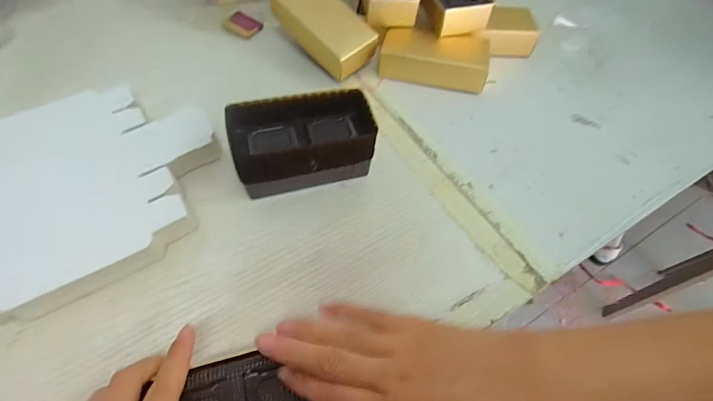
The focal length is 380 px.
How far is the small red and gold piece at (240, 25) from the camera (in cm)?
46.1
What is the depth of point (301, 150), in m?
0.298
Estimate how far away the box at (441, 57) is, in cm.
42.2
